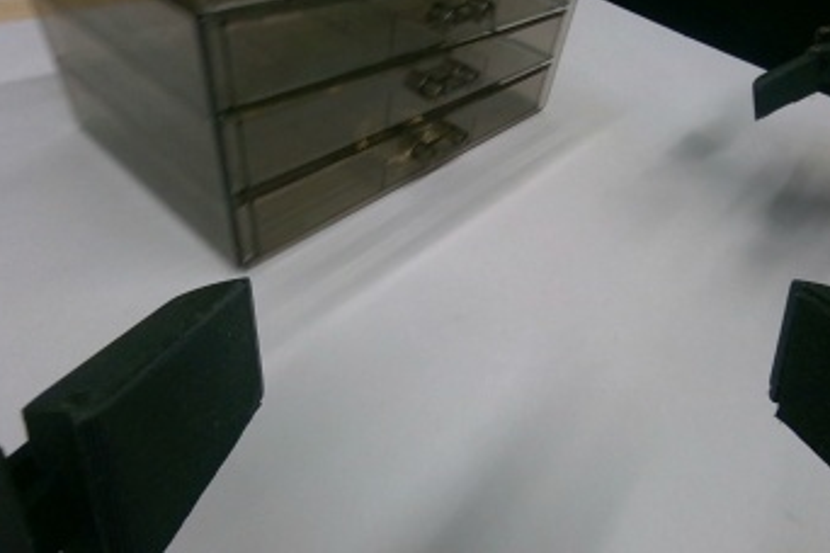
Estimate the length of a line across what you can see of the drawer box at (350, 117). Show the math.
True size: about 23.6 cm
Opposite edges: (78, 117), (522, 117)
Size in the image = 522 - 78 = 444 px
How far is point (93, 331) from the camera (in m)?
0.185
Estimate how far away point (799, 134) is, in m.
0.413
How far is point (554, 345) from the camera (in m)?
0.222
